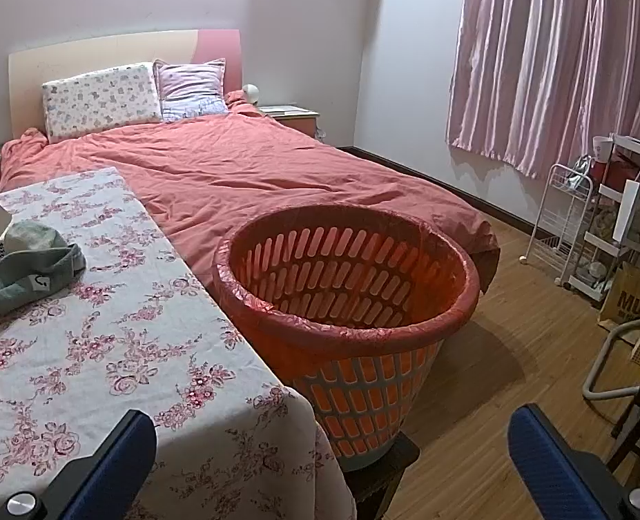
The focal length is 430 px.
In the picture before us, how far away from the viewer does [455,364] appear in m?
1.388

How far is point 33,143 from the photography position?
1.803 metres

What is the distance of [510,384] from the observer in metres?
1.312

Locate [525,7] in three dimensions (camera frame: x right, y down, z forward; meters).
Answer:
(1.213, -1.557, 2.034)

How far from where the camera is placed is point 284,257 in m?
0.569

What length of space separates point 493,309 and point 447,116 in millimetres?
1633

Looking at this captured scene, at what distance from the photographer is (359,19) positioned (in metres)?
3.061

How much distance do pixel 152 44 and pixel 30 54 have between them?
767mm

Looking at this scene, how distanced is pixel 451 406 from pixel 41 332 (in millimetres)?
1189

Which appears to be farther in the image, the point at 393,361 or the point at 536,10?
the point at 536,10

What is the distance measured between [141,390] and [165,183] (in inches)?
48.70

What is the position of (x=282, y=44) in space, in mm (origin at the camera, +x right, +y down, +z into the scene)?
(-280, -1574, 2820)

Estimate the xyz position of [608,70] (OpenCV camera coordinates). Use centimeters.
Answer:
(149.4, -103.6, 169.8)

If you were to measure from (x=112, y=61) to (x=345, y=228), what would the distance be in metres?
2.305

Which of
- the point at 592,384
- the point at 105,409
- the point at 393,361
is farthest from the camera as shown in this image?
the point at 592,384

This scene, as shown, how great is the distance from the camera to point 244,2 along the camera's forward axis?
2.503 meters

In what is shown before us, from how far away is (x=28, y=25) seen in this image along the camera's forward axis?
1.766 metres

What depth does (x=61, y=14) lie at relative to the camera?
6.102 ft

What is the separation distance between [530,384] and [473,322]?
1.244 ft

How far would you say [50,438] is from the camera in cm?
21.3

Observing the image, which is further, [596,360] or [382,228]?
[596,360]

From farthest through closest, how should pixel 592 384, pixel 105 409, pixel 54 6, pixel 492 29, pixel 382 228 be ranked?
pixel 492 29 > pixel 54 6 > pixel 592 384 > pixel 382 228 > pixel 105 409

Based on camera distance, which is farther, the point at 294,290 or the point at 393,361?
the point at 294,290
